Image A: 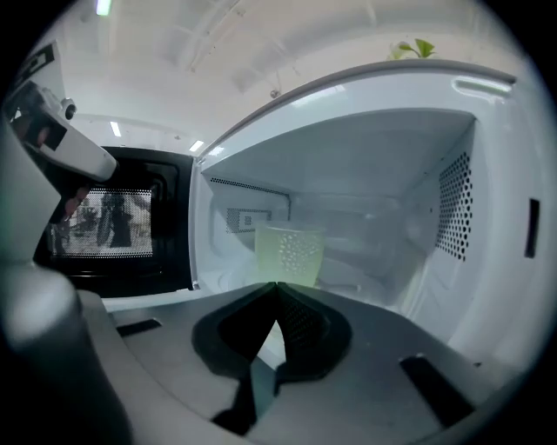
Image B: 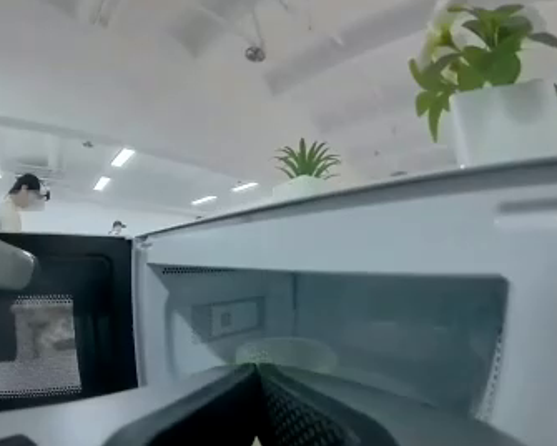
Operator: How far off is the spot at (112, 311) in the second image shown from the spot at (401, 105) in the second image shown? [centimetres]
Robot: 432.5
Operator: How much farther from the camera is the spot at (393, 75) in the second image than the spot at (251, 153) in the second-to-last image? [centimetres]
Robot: 296.3
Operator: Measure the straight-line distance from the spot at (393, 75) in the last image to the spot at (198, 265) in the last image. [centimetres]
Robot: 392.2
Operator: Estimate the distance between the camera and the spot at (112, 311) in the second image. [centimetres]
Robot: 22.2
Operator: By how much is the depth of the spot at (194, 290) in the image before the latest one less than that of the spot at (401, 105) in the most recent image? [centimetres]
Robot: 330.8
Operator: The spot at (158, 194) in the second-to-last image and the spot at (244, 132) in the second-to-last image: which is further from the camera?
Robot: spot at (158, 194) in the second-to-last image
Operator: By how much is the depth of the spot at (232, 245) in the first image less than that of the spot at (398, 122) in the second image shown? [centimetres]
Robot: 357.3
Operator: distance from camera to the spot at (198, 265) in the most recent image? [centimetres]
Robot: 17.1
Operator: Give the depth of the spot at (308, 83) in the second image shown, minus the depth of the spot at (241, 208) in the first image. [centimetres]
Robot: 315.7
